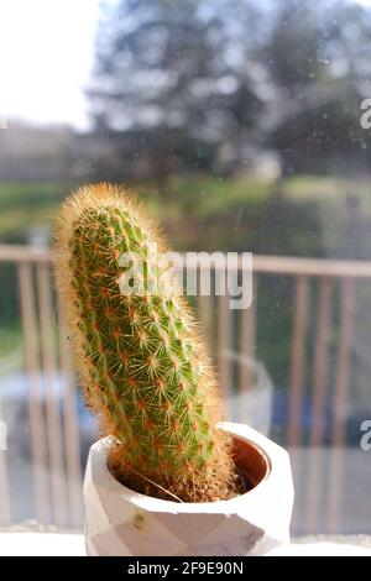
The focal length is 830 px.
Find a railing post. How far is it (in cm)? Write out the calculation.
Location: (34, 391)
Opposite edges: (24, 262), (43, 522)
Span in the image = sqrt((43 - 24)**2 + (522 - 262)**2) = 261 px
Actual span ~ 84.4 cm
Depth = focal length * actual span / span in the image = 830 * 84.4 / 261 = 268.4 cm
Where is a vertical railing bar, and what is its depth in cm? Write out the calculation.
Location: (51, 392)
Opposite edges: (41, 263), (61, 525)
Span in the image = sqrt((61 - 41)**2 + (525 - 263)**2) = 263 px
Actual span ~ 85.6 cm
Depth = focal length * actual span / span in the image = 830 * 85.6 / 263 = 270.1 cm
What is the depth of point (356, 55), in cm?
211.5
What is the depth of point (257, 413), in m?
2.648
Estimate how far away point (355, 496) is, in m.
2.502
